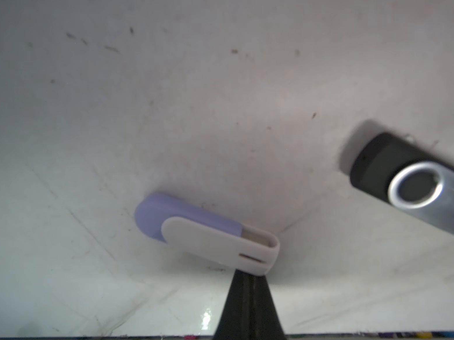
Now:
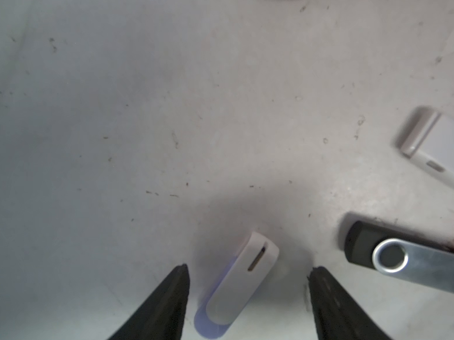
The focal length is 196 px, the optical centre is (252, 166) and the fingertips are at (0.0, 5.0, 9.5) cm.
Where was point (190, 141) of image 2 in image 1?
out of view
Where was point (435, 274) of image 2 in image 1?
out of view
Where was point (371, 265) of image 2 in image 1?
[383, 195]
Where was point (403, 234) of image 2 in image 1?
[441, 161]
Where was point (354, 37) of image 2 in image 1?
out of view
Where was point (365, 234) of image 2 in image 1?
[390, 152]
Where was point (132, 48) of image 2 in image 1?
out of view
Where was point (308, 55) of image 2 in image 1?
out of view
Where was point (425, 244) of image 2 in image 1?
out of view
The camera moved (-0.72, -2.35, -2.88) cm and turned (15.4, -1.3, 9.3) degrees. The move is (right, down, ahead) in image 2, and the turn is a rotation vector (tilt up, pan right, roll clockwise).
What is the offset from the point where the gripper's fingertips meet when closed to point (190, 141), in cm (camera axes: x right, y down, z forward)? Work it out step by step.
Match in image 1: out of view, so can't triangulate
Estimated depth ~ 9.3 cm
Right of the camera = (x - centre x) * depth / focal length = (190 - 252) * 9.3 / 196 = -2.9 cm
Down from the camera = (y - centre y) * depth / focal length = (141 - 166) * 9.3 / 196 = -1.2 cm
From the fingertips = (right, down, depth) - fingertips = (-2.9, -1.2, 9.3) - (0.0, 5.0, 9.5) = (-2.9, -6.2, -0.2) cm
Would closing now pinch that exact spot? no
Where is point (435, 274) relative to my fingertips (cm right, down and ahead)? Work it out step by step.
Match in image 1: out of view, so can't triangulate
Estimated depth ~ 8.6 cm
Right of the camera ~ 8.1 cm
Down from the camera ~ 4.4 cm
From the fingertips = (right, down, depth) - fingertips = (8.1, 4.4, 8.6) - (0.0, 5.0, 9.5) = (8.1, -0.6, -0.9) cm
Would closing now pinch that exact spot? no
